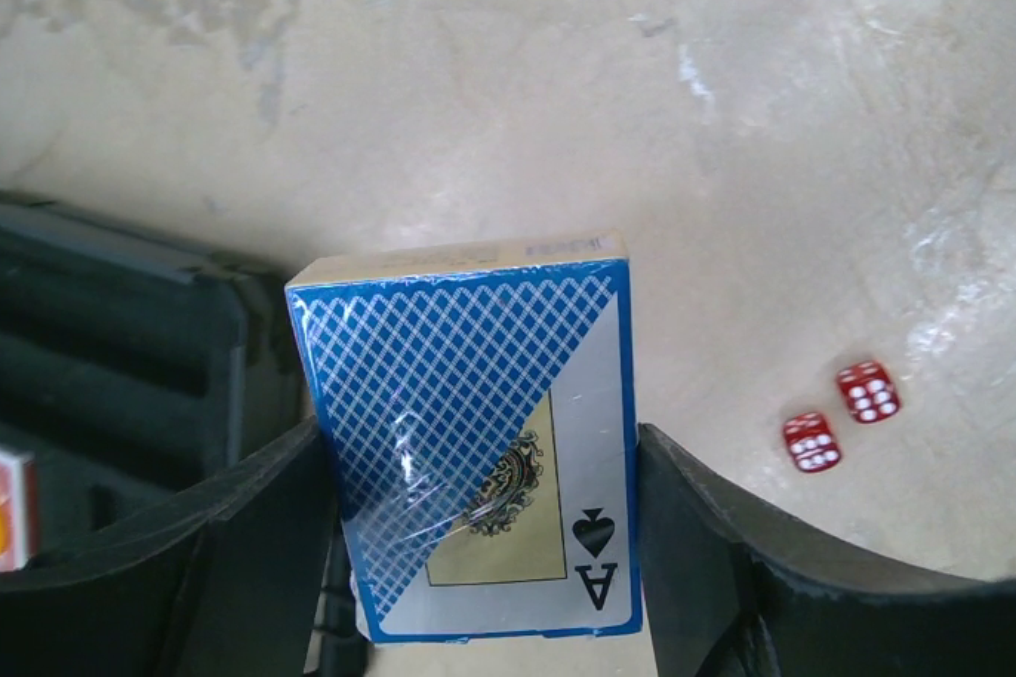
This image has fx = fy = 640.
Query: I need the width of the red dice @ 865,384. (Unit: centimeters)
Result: 1.7 cm
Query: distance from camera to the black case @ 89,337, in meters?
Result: 0.321 m
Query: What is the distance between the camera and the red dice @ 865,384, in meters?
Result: 0.229 m
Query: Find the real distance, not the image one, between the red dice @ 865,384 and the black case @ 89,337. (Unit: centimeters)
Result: 35.5 cm
